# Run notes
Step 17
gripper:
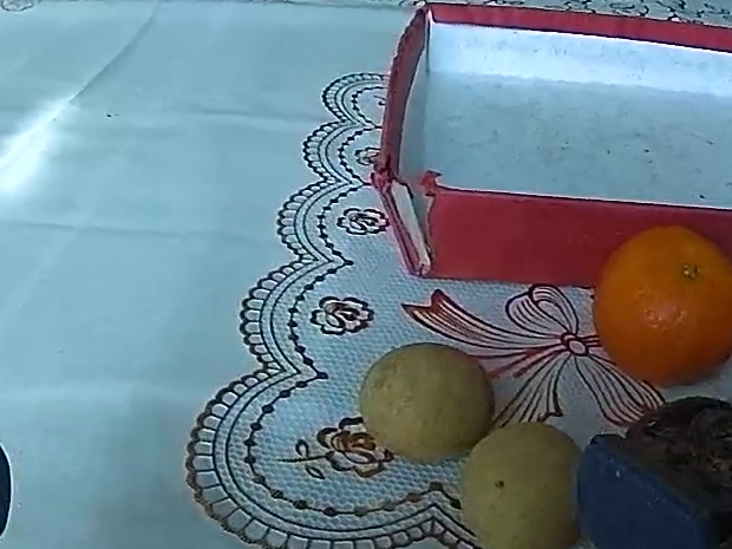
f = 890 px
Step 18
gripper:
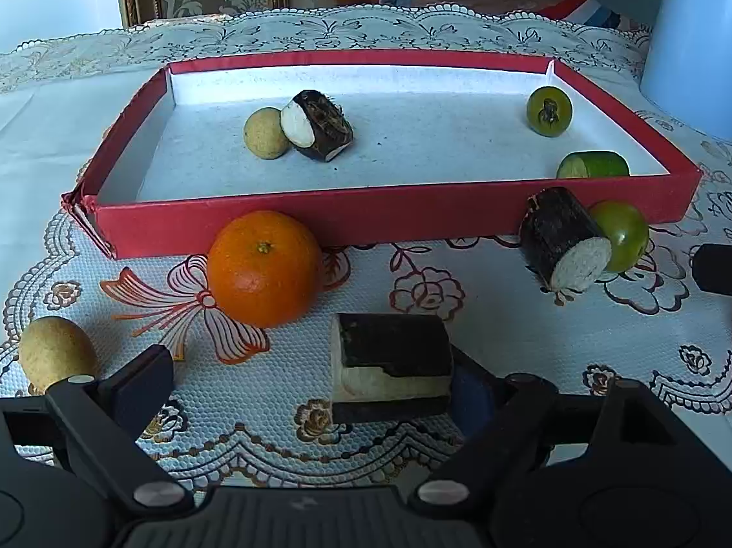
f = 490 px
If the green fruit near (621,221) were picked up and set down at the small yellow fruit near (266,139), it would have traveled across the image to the left.
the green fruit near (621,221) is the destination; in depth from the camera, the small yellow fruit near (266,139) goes closer
